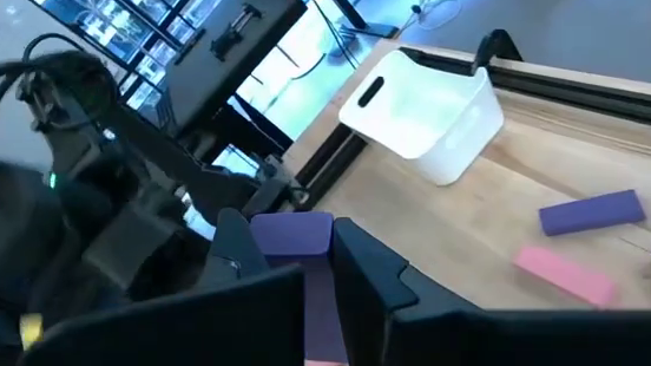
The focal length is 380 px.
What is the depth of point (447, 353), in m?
0.045
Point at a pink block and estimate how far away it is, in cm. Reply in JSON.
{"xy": [589, 285], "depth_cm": 31.9}
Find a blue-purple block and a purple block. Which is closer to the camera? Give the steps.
Blue-purple block: at (293, 233), depth ~ 10.6 cm
Purple block: at (610, 209), depth ~ 33.6 cm
Compare the depths: 10.6 < 33.6
Closer: blue-purple block
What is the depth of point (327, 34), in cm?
290.2
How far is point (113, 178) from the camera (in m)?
0.309
